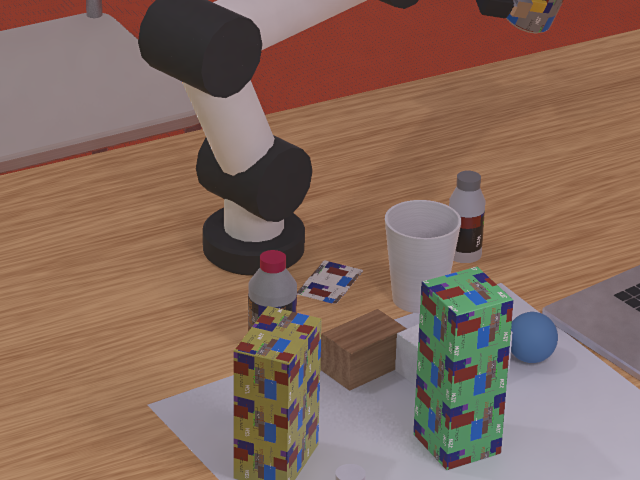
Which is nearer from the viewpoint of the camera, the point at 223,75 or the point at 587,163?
the point at 223,75

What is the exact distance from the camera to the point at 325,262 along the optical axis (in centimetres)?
268.1

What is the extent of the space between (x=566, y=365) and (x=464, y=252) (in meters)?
0.247

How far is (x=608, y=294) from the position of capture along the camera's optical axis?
2.611m

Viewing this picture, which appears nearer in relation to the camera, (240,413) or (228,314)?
(240,413)

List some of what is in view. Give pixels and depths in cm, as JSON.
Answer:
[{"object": "cup", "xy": [419, 247], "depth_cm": 252.5}, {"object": "block", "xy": [360, 349], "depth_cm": 242.8}]

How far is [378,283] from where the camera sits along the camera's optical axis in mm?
2644

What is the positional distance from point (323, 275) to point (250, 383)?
44.5 cm

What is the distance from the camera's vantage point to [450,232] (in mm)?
2532

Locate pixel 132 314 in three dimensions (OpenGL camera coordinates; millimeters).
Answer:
(-225, -90, -2573)

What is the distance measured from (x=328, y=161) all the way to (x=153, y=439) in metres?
0.662

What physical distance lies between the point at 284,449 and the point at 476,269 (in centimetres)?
28.2

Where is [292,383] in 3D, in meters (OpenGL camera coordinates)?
(-0.029, -0.149, -2.223)

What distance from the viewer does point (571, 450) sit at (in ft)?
7.743

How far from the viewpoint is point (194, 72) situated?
95.71 inches

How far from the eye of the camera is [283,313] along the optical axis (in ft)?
7.471

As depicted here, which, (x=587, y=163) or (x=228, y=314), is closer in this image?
(x=228, y=314)

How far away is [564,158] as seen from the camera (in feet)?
9.593
